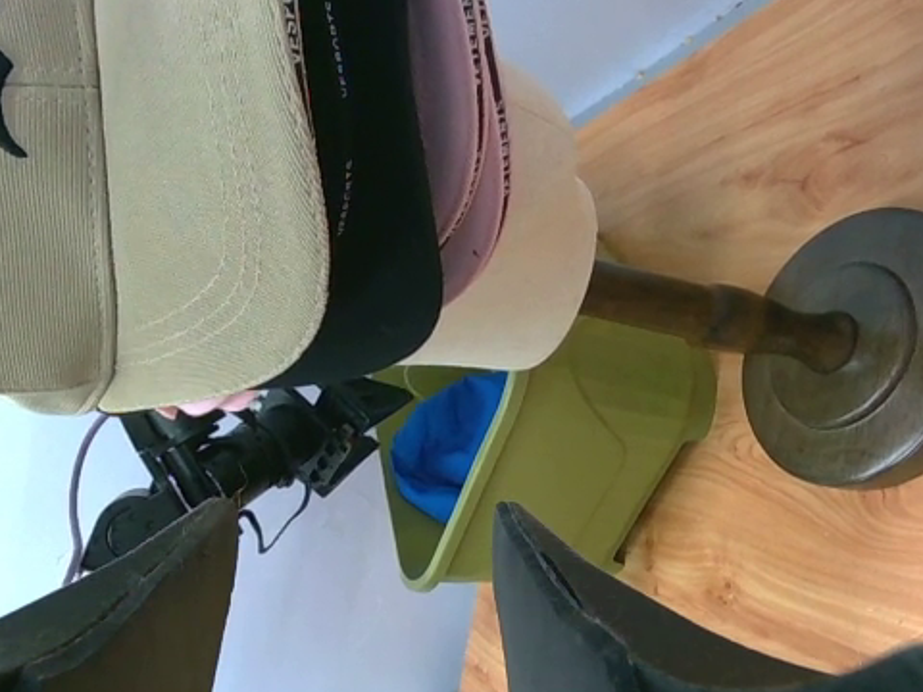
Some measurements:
Ignoring sideways offset, the beige cap at (522,302) is ahead of the fingertips along the gripper's pointing direction by 6.2 inches.
Centering the tool tip on the olive-green bin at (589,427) calls for a sideways translation of 5.4 inches to the right.
The brim at (218,220) sits 3.2 inches from the gripper's fingertips.
